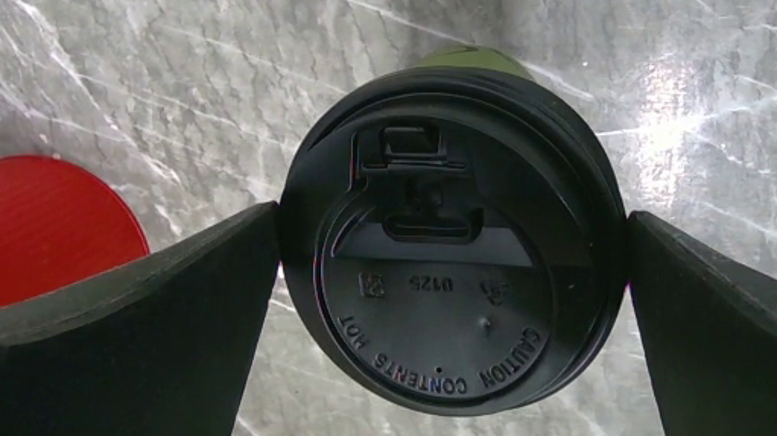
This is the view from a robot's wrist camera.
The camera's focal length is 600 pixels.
The gripper tips — how far from the red cup seen at [63, 230]? A rough figure will do. 211 millimeters.
Can you tell me the distance from the gripper's fingers to the black lid seen at [452, 224]? A rough figure will do. 15 millimeters.
